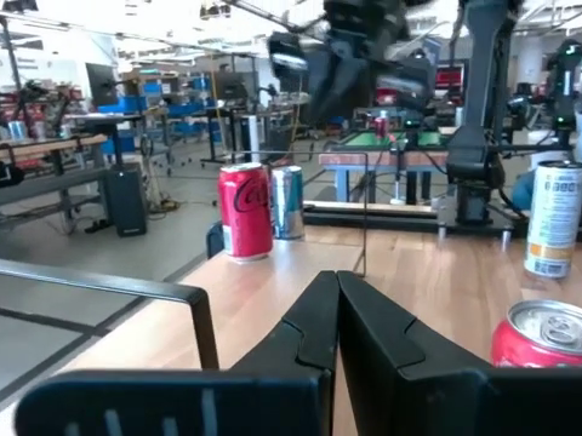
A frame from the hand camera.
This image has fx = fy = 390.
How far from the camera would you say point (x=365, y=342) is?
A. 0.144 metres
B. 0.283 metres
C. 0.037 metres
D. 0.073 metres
D. 0.073 metres
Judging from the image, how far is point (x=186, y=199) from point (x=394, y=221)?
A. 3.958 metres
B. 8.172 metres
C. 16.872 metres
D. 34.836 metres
A. 3.958 metres
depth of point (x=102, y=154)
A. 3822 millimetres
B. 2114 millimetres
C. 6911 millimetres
A. 3822 millimetres
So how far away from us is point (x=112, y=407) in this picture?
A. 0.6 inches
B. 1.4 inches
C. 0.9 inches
B. 1.4 inches
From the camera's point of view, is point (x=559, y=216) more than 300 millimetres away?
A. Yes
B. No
A. Yes
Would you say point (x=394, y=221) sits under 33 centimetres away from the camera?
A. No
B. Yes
A. No
